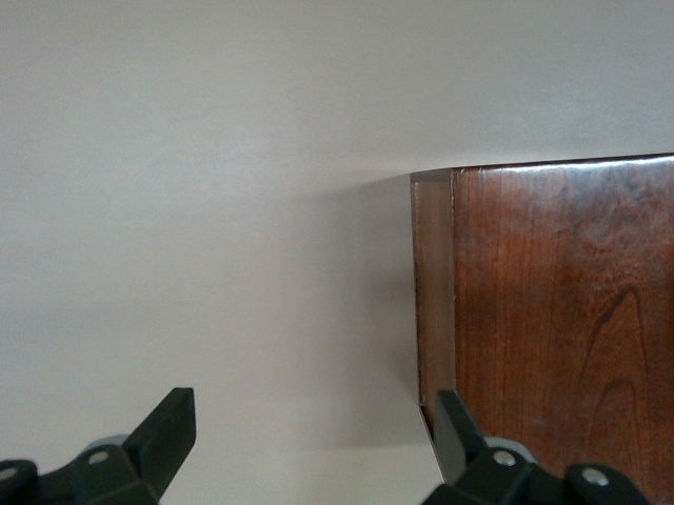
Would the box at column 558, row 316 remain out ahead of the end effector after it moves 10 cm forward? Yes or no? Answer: Yes.
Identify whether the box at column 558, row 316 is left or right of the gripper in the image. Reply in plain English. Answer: For alignment with the box at column 558, row 316, the direction of travel is right.
